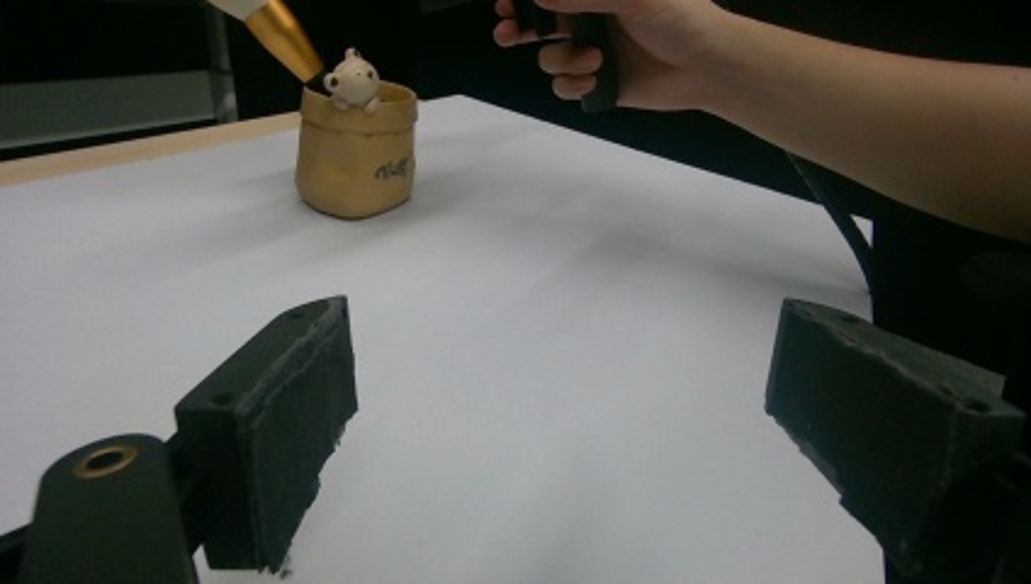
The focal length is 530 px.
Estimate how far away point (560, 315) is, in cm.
30.8
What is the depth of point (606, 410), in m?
0.249
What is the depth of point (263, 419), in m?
0.066
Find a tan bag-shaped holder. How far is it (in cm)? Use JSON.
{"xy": [356, 152], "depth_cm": 33.9}
